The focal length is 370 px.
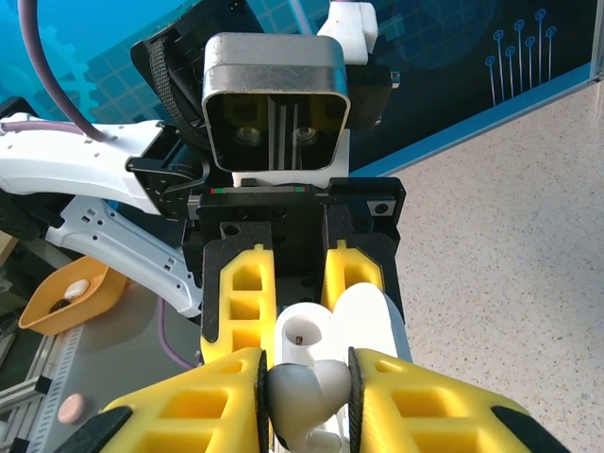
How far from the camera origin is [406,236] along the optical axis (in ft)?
1.998

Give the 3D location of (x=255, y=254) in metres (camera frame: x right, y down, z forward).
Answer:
(-0.018, 0.009, 0.137)

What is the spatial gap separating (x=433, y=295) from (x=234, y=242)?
1.446 feet

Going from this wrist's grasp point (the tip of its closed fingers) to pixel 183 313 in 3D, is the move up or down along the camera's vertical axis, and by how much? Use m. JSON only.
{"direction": "down", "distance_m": 0.071}

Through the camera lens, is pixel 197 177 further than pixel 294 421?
Yes

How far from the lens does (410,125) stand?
2.449 feet

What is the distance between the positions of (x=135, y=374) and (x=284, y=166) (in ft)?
2.146

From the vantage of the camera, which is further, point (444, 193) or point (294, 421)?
point (444, 193)

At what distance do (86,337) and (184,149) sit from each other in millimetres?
704

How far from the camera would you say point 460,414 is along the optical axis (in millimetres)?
60

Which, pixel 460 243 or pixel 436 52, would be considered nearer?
pixel 460 243

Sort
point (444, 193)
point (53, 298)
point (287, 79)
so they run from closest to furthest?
1. point (287, 79)
2. point (444, 193)
3. point (53, 298)

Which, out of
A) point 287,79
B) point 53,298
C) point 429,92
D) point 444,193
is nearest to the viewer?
point 287,79

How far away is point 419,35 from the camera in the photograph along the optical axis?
0.635 m

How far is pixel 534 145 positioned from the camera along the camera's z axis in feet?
2.034

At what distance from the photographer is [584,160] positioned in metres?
0.561

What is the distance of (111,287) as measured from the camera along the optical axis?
77.7cm

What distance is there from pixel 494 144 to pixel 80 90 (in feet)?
2.378

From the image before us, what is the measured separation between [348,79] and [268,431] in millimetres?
103

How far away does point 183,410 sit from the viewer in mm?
70

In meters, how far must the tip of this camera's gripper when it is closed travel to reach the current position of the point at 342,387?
0.013

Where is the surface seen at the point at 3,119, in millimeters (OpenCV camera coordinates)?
(-271, -100, 330)

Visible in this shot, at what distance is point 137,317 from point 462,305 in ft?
2.019

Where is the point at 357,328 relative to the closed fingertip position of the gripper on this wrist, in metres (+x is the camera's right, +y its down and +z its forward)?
(0.015, -0.004, 0.020)

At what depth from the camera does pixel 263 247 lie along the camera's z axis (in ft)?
0.458

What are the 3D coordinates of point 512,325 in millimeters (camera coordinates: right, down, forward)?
(257, 116, 449)

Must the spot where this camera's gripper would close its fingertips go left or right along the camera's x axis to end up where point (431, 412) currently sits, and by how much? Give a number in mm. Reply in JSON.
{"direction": "right", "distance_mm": 23}
